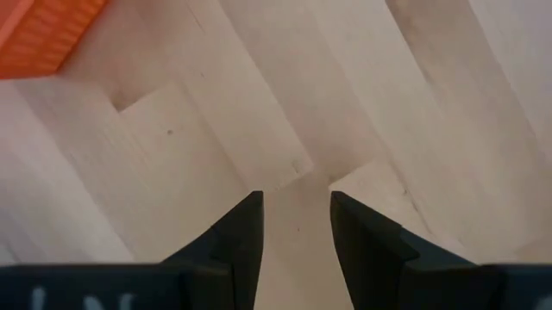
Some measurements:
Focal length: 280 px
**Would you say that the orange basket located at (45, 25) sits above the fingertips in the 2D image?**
Yes.

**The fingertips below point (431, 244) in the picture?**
No.

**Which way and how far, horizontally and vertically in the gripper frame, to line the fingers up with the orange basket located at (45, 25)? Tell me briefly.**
The gripper should go 12.8cm left and 6.9cm up.

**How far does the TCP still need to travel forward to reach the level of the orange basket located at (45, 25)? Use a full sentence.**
The approach-axis offset between the TCP and the orange basket located at (45, 25) is 6.0cm.

